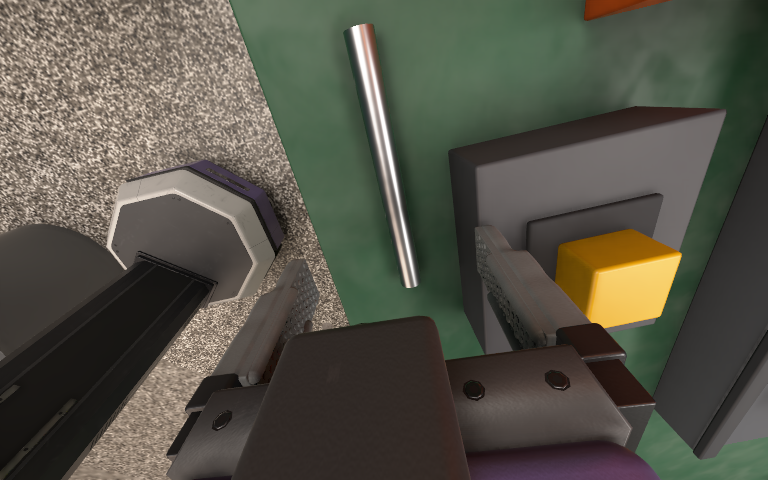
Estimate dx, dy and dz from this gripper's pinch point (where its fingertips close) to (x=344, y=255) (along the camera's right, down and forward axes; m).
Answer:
(-0.034, -0.002, 0.048)

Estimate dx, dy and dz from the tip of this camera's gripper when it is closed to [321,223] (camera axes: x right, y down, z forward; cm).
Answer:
(-4.8, -2.5, 3.5)

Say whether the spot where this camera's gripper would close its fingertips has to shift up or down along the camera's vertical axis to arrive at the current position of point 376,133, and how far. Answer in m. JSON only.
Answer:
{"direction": "up", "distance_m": 0.073}

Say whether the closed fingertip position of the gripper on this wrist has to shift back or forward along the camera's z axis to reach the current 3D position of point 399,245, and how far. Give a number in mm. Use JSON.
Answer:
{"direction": "forward", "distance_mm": 30}

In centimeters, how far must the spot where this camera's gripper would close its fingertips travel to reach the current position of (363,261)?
5.6

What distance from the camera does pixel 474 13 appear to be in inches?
5.68

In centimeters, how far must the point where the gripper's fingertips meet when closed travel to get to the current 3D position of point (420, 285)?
7.5

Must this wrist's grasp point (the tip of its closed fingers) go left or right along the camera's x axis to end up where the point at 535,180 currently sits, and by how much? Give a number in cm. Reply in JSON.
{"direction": "right", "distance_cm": 7.1}

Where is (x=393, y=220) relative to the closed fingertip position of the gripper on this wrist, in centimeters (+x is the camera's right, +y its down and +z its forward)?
(0.2, -2.6, 2.1)

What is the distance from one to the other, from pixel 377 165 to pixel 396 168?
0.46 inches

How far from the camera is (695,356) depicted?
0.856 ft

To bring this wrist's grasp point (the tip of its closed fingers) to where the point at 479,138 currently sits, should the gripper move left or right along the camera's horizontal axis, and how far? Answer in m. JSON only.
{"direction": "right", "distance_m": 0.056}

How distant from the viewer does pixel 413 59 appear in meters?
0.152

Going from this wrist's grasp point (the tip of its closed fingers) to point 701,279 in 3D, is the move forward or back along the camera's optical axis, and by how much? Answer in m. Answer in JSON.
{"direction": "forward", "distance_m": 0.083}

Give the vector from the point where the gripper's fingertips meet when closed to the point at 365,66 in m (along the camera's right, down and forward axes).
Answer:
(-0.014, -0.101, -0.019)

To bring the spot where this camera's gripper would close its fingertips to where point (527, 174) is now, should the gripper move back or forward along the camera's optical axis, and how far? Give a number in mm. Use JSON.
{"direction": "back", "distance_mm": 23}

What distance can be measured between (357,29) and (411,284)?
0.155m

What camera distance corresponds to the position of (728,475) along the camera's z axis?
0.444m

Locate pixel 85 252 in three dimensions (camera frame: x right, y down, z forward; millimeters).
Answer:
(-1150, 48, 1056)
